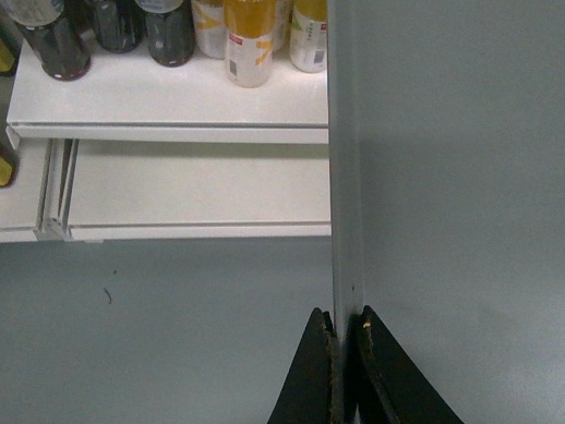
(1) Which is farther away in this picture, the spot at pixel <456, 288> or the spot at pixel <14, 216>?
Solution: the spot at pixel <14, 216>
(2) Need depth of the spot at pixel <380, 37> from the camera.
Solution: I'd estimate 12.6 centimetres.
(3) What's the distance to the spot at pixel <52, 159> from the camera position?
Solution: The spot at pixel <52, 159> sits about 83.6 centimetres away.
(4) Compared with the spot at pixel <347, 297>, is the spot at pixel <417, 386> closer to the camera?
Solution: yes
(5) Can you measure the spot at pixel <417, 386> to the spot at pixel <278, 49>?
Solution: It comes to 63.7 centimetres.
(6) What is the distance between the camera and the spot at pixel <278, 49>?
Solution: Maybe 64.9 centimetres.
